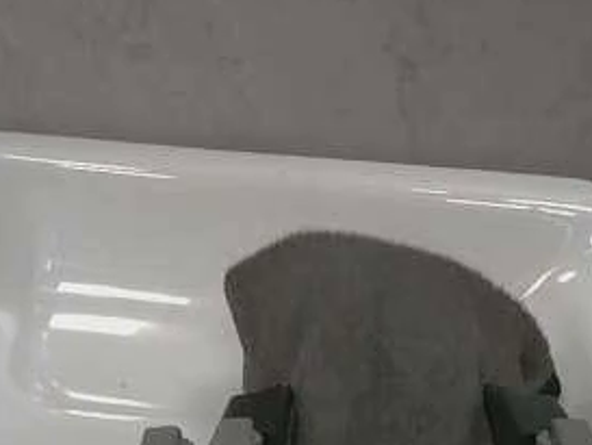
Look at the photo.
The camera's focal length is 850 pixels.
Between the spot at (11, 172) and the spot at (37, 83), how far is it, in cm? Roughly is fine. Roughly 4 cm.
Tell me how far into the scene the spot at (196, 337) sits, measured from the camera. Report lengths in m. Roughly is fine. Roughly 0.32 m.
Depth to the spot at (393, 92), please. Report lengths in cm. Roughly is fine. Roughly 33 cm.
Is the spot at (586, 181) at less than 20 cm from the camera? Nope.
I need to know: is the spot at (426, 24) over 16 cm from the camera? Yep.
